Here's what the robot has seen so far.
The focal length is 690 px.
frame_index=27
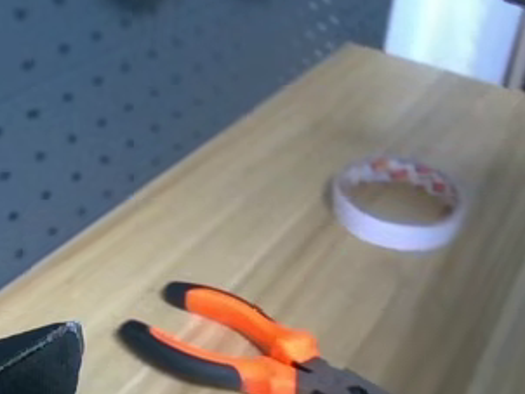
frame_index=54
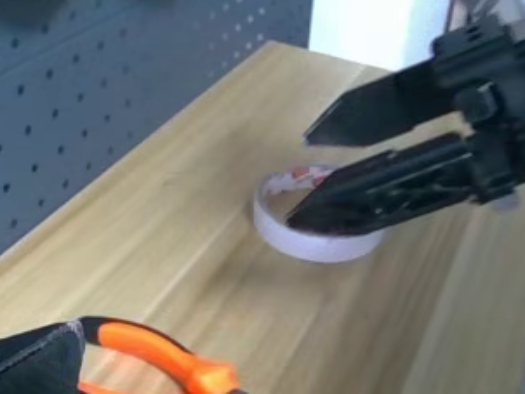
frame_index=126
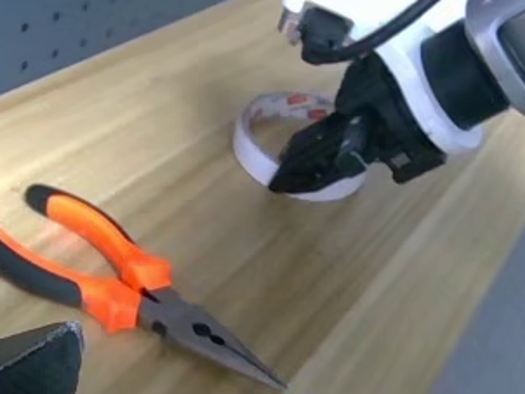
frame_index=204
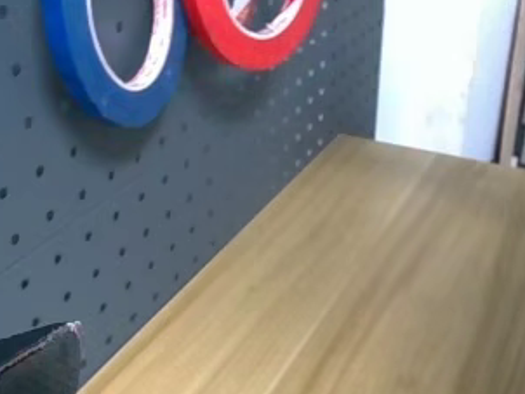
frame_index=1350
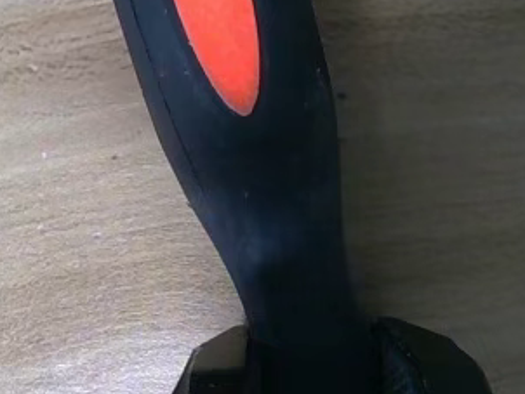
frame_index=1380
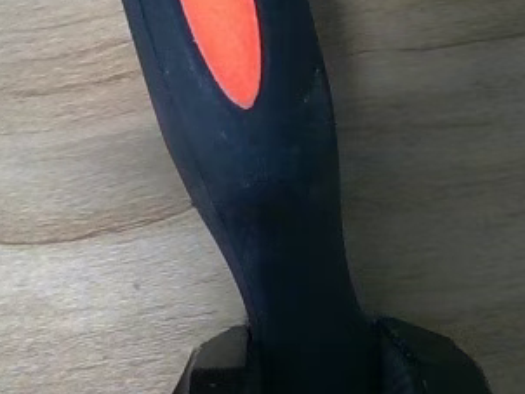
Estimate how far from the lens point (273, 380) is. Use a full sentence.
Point (273, 380) sits 3.5 in from the camera.
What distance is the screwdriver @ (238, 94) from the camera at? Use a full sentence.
The camera depth at the screwdriver @ (238, 94) is 3.3 in.
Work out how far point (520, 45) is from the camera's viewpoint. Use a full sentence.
Point (520, 45) lies at roughly 4.4 in from the camera.
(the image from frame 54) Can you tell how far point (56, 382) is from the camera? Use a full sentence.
The range from the camera to point (56, 382) is 3.6 in.
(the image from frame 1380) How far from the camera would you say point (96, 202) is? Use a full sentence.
Point (96, 202) sits 4.6 in from the camera.
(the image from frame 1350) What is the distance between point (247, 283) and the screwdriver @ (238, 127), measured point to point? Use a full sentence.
distance from point (247, 283) to the screwdriver @ (238, 127) is roughly 0.8 in
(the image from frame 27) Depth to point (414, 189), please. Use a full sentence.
The camera is separated from point (414, 189) by 19.6 in.
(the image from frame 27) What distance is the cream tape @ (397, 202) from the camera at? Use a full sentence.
Measured from the camera, the cream tape @ (397, 202) is 19.0 in away.
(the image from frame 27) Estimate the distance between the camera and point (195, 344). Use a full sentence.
In camera coordinates, point (195, 344) has a depth of 13.7 in.
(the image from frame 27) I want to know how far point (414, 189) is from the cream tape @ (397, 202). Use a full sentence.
The estimated distance from the cream tape @ (397, 202) to point (414, 189) is 0.9 in.
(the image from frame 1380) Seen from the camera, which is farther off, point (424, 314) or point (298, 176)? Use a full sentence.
Out of point (424, 314) and point (298, 176), the one further from the camera is point (424, 314).
